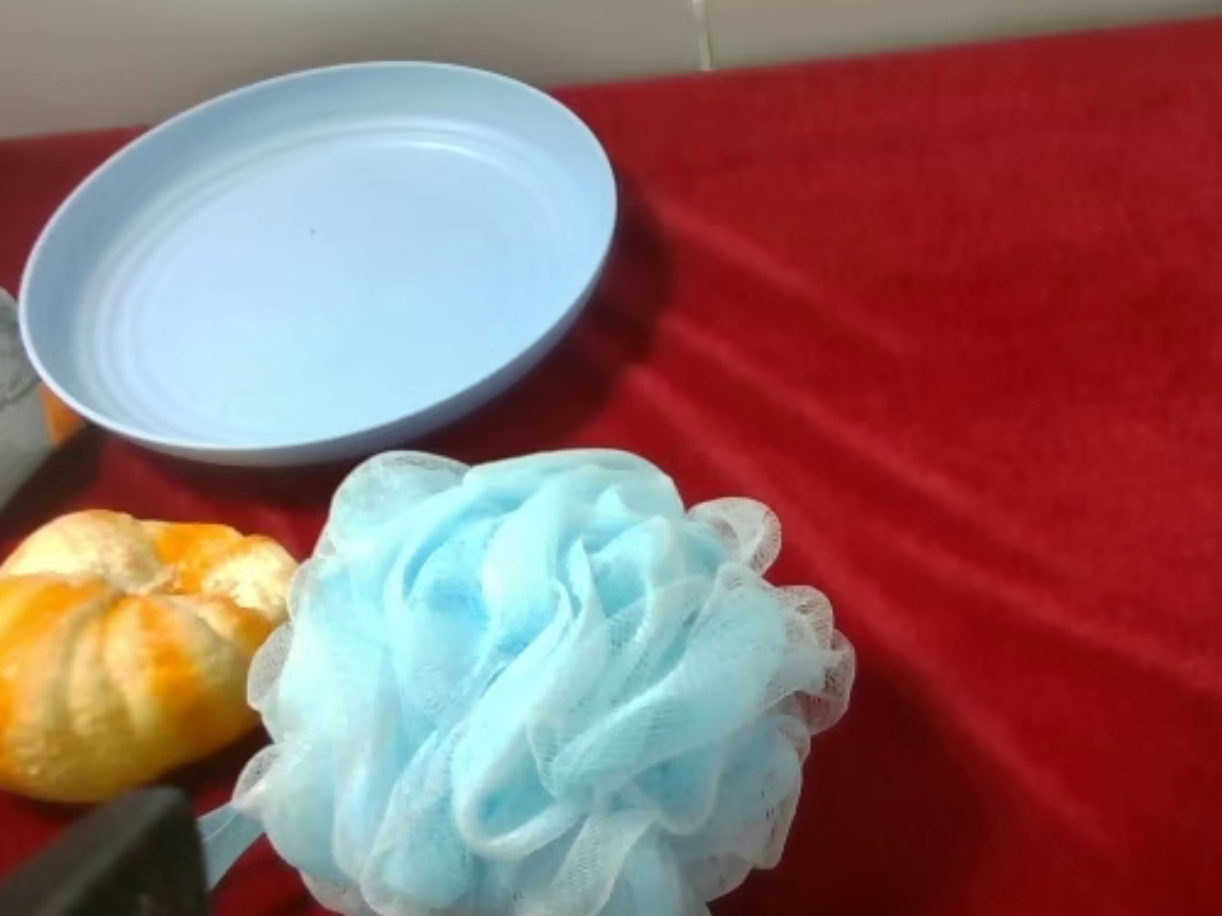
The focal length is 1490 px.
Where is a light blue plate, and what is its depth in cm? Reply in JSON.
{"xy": [339, 253], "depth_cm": 59.7}
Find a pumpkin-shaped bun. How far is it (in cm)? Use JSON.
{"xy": [99, 657], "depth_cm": 42.8}
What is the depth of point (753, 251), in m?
0.58
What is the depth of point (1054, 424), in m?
0.51
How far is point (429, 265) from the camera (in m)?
0.59
